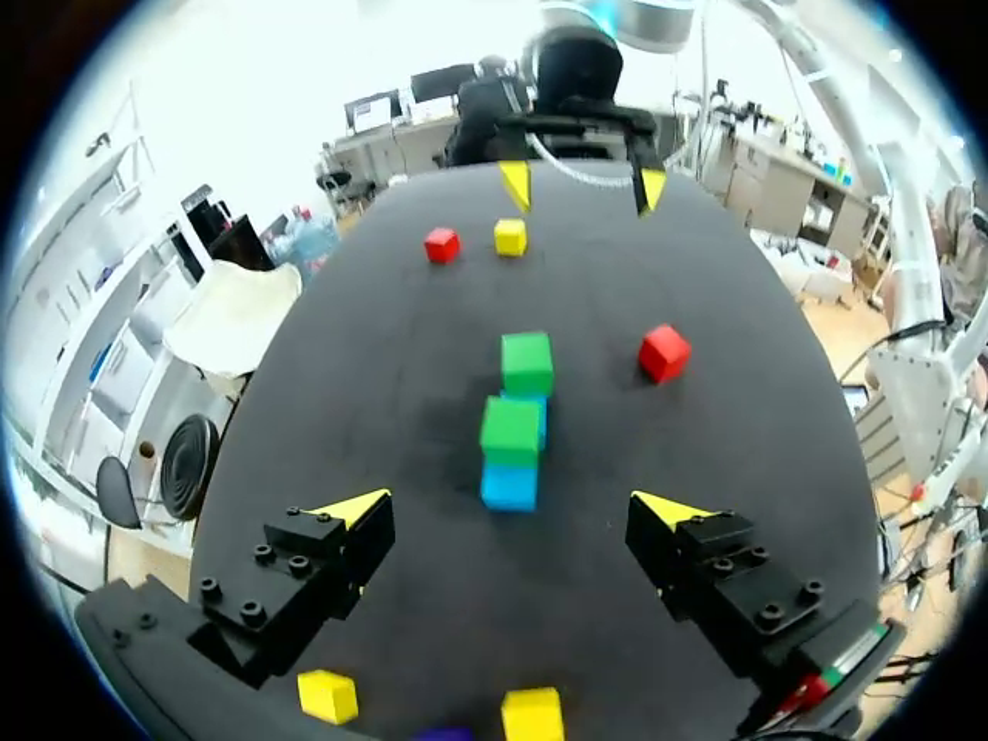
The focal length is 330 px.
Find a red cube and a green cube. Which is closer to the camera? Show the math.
Red cube: pixel (664, 354), depth: about 22.9 cm
Green cube: pixel (527, 354), depth: about 20.5 cm
Depths: 20.5 < 22.9
Answer: green cube
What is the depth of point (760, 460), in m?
0.20
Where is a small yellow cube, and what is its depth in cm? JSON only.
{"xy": [510, 232], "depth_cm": 35.2}
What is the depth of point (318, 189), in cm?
205.7
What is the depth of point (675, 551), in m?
0.07
